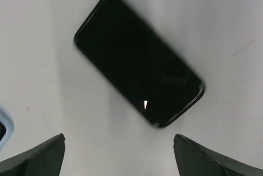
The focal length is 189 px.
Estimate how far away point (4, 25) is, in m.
0.257
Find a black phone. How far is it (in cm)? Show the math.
Position in the image: (140, 81)
Edges: (90, 14), (185, 111)
Apparent size = √((185 - 90)² + (111 - 14)²) = 136 px
True size ≈ 15.8 cm
Depth = focal length · true size / apparent size = 189 · 15.8 / 136 = 22.0 cm
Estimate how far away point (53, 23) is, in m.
0.239
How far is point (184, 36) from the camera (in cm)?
20.6
